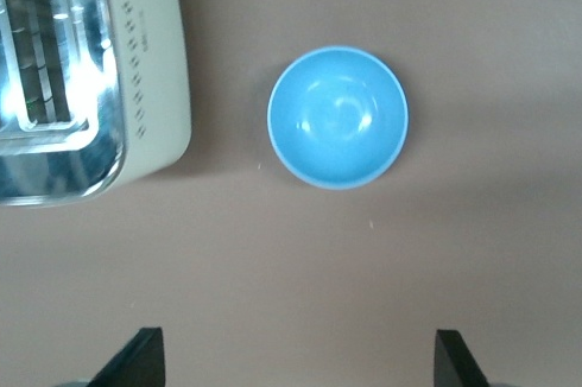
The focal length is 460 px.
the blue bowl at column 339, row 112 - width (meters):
0.136
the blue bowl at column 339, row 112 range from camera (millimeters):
474
